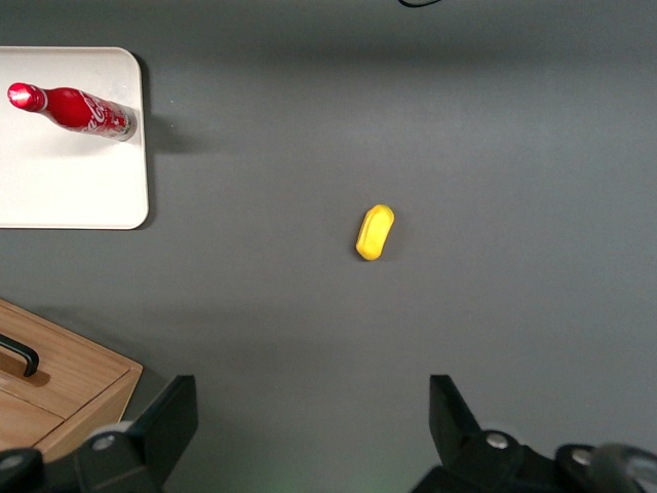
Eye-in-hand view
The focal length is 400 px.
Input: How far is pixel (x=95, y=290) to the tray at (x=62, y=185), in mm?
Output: 172
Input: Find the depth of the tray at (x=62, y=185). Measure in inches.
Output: 24.0
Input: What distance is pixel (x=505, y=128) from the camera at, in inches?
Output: 23.3
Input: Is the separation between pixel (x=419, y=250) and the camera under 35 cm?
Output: no
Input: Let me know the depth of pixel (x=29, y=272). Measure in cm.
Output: 63.1
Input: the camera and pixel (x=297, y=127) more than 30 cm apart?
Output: yes
